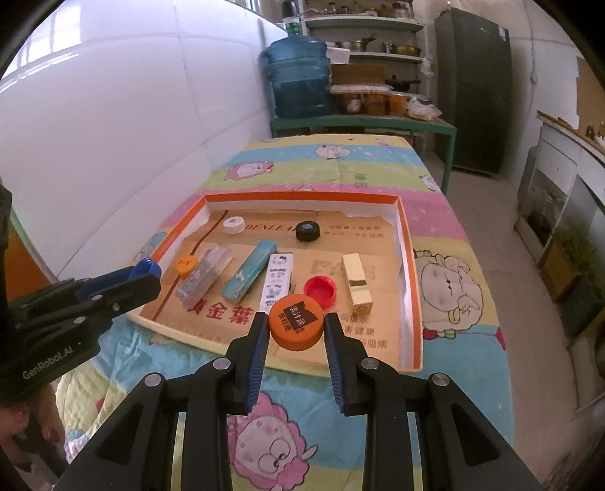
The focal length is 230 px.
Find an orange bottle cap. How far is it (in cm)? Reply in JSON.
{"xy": [295, 317], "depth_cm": 11.7}
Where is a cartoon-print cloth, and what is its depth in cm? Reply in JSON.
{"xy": [295, 442], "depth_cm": 12.9}
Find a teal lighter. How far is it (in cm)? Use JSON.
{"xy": [257, 261], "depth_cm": 24.5}
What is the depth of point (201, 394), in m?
0.06
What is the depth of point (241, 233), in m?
0.31
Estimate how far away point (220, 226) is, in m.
0.33
